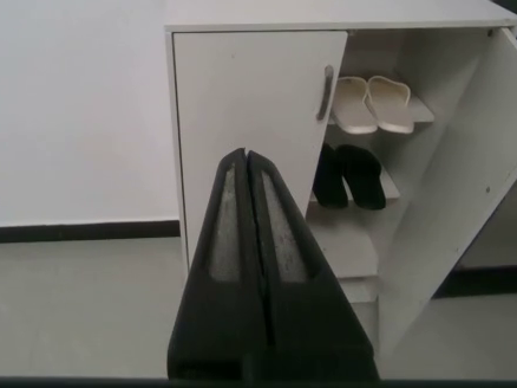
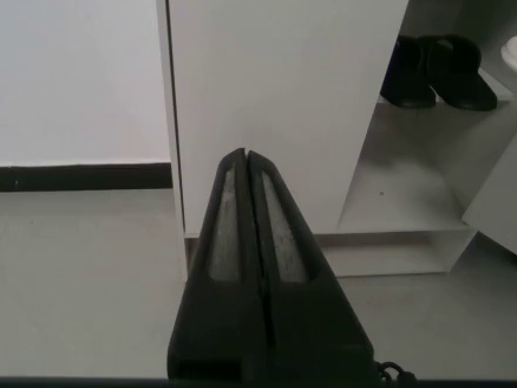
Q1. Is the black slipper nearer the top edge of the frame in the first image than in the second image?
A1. no

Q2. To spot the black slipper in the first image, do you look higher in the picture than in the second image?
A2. no

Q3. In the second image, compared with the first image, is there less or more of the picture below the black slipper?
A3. more

